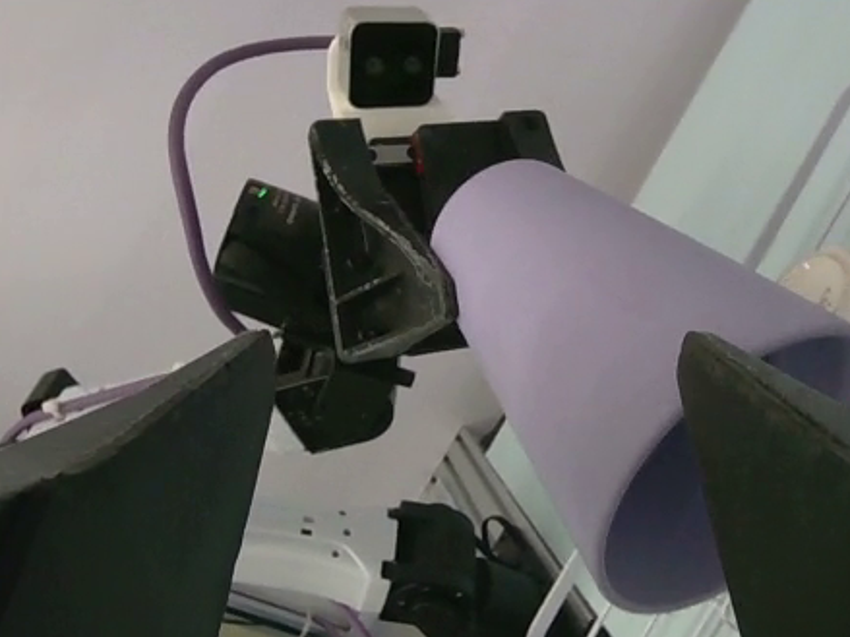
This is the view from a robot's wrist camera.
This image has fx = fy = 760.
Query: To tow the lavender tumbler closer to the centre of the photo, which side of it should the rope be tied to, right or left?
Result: left
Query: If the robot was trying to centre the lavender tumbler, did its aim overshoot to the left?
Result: yes
